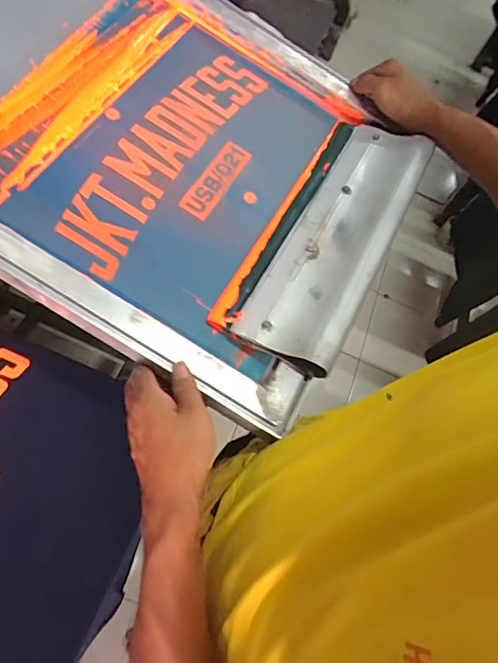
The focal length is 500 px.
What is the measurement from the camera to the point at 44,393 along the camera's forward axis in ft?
1.794

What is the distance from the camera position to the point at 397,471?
291 mm

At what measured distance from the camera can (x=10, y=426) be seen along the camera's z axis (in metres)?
0.525

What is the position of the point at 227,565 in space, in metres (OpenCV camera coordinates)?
(-0.016, 0.175, 0.374)

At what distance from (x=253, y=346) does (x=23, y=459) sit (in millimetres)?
268

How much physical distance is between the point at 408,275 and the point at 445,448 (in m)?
1.684

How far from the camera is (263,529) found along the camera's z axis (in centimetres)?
35.9

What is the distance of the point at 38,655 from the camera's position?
0.460m

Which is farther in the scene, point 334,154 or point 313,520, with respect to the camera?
point 334,154

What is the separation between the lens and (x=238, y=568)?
361mm

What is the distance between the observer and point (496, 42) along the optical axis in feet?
7.380

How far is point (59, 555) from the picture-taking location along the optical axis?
499 millimetres

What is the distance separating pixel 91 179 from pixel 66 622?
0.433 metres

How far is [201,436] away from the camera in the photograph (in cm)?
37.8

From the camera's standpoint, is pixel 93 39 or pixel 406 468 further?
pixel 93 39

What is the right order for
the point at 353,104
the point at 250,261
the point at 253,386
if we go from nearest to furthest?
the point at 253,386
the point at 250,261
the point at 353,104

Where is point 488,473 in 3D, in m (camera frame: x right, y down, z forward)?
(0.117, 0.070, 0.245)

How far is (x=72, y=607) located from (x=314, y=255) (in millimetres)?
421

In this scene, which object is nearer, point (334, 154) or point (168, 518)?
point (168, 518)

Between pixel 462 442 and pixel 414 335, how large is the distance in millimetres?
1396

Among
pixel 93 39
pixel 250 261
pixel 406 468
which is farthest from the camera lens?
pixel 93 39

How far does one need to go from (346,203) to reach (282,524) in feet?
1.167

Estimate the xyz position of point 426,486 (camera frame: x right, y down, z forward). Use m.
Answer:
(0.095, 0.083, 0.268)
